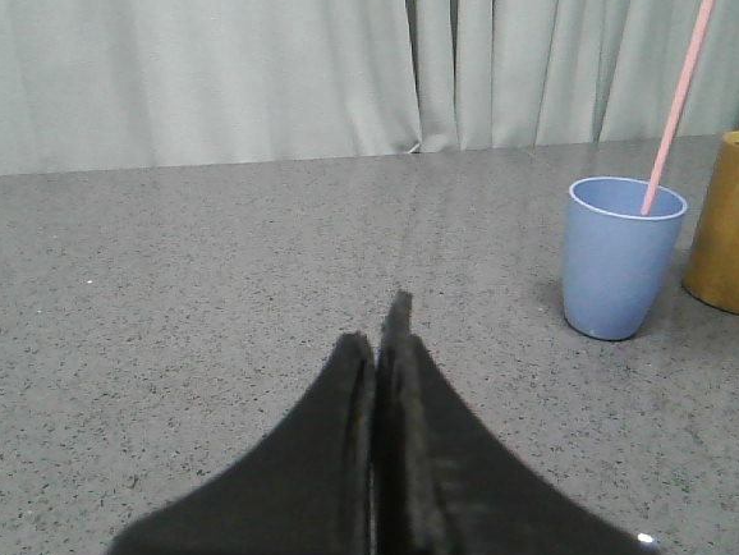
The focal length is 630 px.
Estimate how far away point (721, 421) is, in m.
0.393
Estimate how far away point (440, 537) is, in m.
0.062
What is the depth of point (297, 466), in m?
0.074
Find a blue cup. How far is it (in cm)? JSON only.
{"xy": [616, 247], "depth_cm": 42.2}
